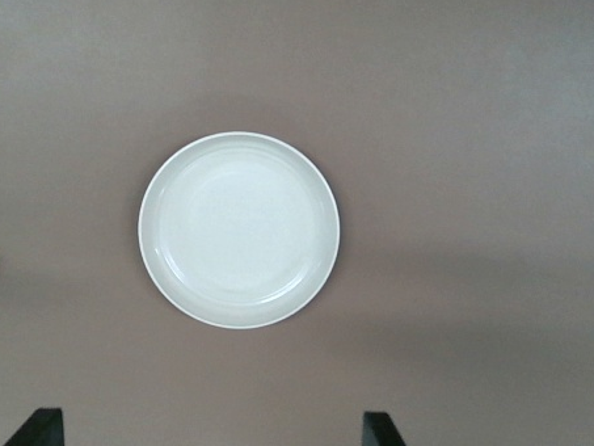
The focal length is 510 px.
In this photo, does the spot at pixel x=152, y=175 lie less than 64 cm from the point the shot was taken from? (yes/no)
yes
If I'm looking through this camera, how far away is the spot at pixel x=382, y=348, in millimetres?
About 553 mm from the camera.
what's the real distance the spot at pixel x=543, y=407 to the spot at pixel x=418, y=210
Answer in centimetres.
Somewhere around 26.6 cm.
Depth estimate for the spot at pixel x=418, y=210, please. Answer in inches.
Estimated at 20.7 in.
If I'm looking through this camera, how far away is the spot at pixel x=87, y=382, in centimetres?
Its depth is about 54.7 cm.
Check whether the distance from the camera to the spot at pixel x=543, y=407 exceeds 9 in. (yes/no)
yes
